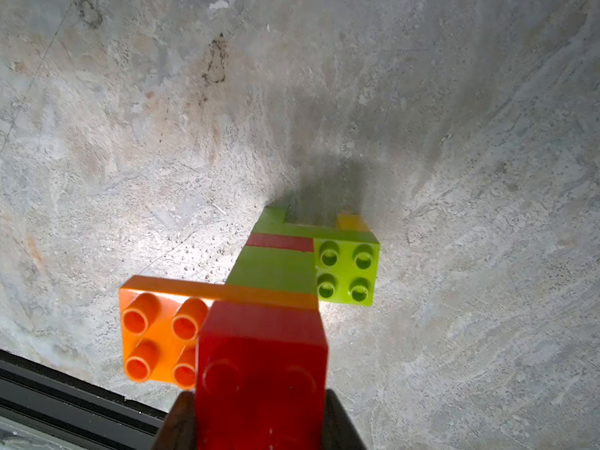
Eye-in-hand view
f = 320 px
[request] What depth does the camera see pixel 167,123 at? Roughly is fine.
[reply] 20 cm
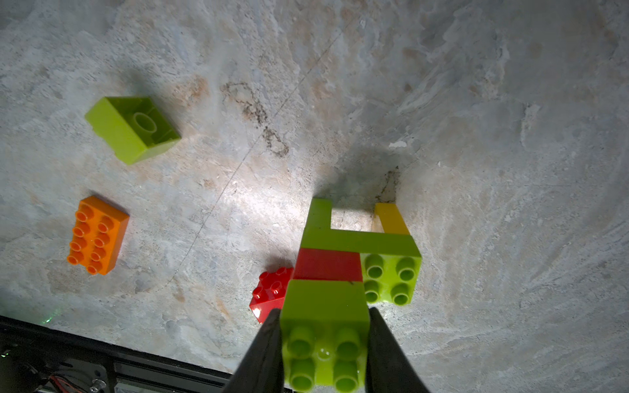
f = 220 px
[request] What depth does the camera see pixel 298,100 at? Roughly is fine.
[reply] 14 cm
